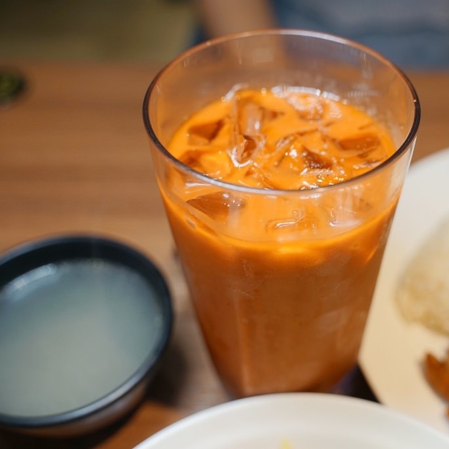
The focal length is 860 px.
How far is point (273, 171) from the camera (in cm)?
28.4
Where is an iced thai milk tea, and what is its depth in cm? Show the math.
Location: (279, 231)
Endpoints: (279, 86), (284, 390)
Span in the image = √((284 − 279)² + (390 − 86)²) = 304 px
Actual span ≈ 10.3 cm
Distance from the camera = focal length × actual span / span in the image = 860 × 10.3 / 304 = 29.1 cm
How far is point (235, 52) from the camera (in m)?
0.325
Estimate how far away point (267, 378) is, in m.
0.327
